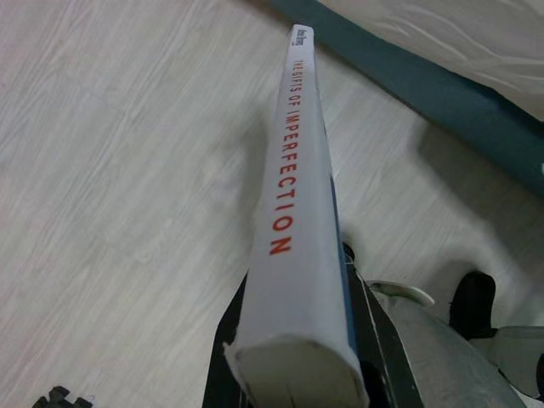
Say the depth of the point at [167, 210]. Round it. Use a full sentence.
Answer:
The distance between the camera and the point at [167, 210] comes out to 65 centimetres.
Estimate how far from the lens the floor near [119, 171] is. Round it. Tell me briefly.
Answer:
The depth of the floor near [119, 171] is 64 centimetres.
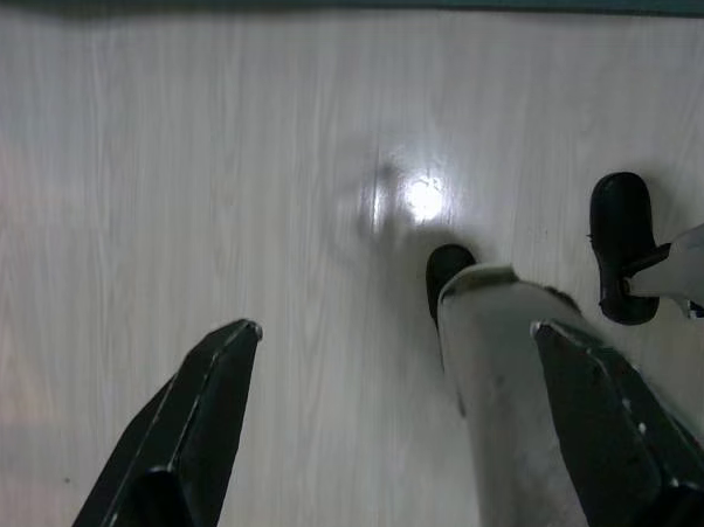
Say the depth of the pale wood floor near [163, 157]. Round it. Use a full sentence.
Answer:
The distance between the camera and the pale wood floor near [163, 157] comes out to 61 centimetres.
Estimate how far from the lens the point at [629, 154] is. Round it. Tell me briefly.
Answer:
The depth of the point at [629, 154] is 56 centimetres.
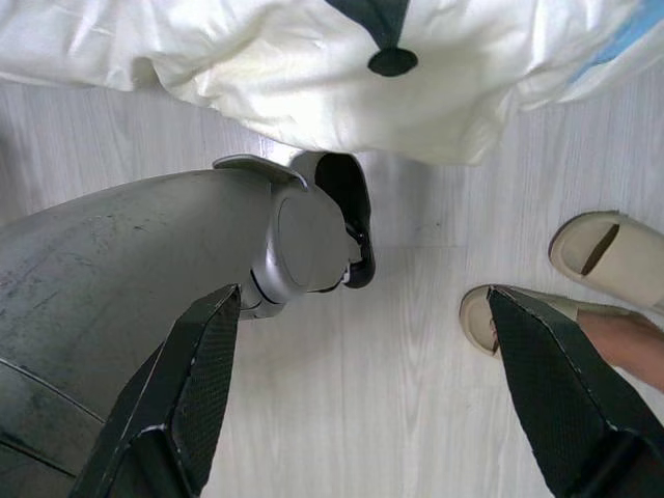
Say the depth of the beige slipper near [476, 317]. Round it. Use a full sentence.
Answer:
The distance between the camera and the beige slipper near [476, 317] comes out to 61 centimetres.
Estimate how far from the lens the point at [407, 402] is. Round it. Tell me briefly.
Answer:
The depth of the point at [407, 402] is 67 centimetres.
